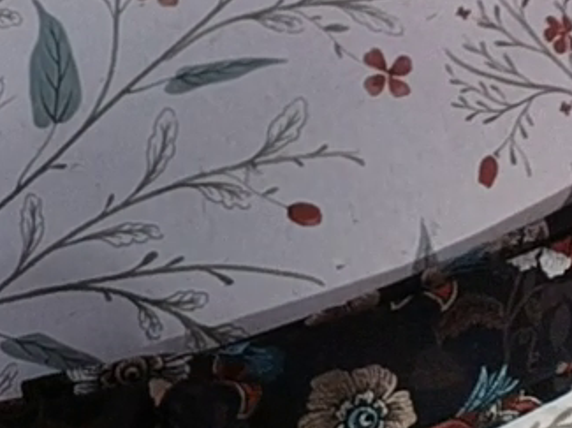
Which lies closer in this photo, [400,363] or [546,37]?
[400,363]

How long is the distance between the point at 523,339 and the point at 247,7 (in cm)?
10.5

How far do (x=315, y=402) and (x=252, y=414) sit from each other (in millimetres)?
13

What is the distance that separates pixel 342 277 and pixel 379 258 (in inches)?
0.40

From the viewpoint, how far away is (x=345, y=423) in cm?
12.3

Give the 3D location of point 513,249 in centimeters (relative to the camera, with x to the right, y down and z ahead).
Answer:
(5.5, 0.9, 14.0)

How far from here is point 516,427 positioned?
0.465ft

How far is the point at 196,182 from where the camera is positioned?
0.455 ft

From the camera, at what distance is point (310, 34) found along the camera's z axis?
0.147m

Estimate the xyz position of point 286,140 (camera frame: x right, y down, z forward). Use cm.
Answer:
(0.0, -1.8, 14.3)

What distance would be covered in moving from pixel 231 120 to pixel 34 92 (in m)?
0.049

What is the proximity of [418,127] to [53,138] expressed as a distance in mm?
90

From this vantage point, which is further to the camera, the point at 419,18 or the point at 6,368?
the point at 419,18

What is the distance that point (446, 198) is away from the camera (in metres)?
0.147

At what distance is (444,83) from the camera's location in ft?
0.494

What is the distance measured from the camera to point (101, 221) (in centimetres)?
13.4

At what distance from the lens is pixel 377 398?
124mm

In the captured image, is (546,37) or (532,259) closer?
(532,259)

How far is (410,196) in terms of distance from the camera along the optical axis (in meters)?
0.145

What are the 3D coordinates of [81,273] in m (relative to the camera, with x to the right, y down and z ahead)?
(-0.047, 0.014, 0.132)
